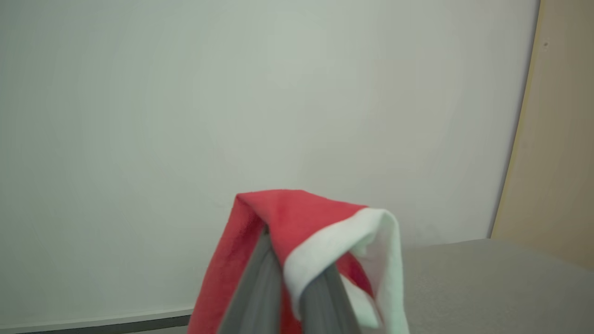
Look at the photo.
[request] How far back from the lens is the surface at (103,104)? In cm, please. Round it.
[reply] 58 cm
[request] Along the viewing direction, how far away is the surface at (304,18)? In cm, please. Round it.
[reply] 67 cm
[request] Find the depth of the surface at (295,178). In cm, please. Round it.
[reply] 78 cm
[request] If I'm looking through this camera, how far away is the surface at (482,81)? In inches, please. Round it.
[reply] 35 in
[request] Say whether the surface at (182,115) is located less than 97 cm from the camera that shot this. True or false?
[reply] true
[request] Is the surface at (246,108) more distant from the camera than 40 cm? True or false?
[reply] true
